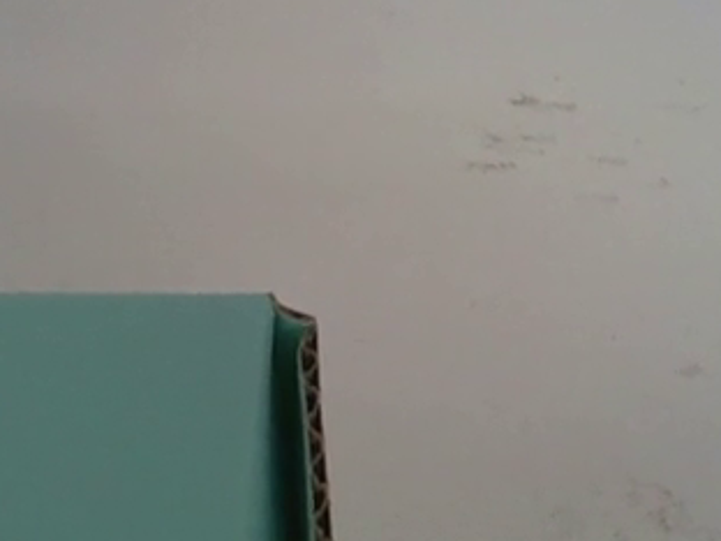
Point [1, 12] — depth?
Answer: 11.3 inches, roughly.
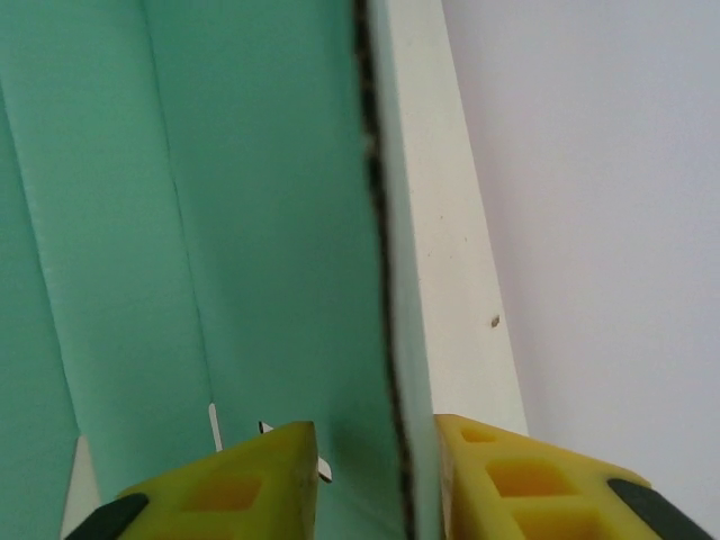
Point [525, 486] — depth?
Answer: 2.9 inches, roughly.
